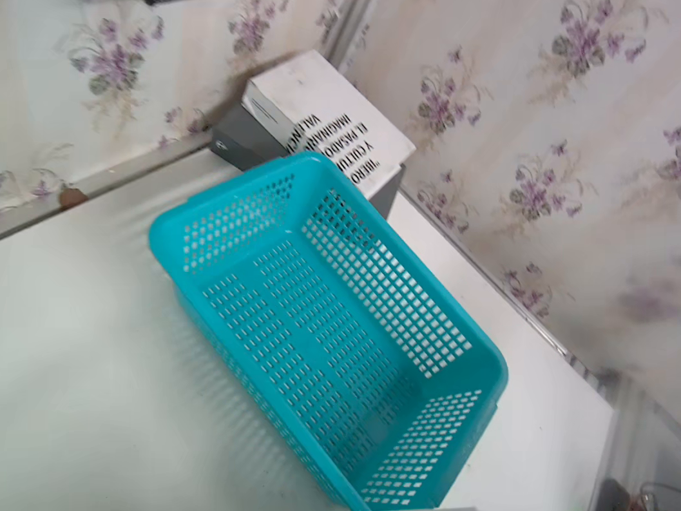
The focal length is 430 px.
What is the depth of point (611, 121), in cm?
61.5
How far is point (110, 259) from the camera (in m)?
0.484
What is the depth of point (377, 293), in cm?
56.2
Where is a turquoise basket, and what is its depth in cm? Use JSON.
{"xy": [326, 330], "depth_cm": 55.0}
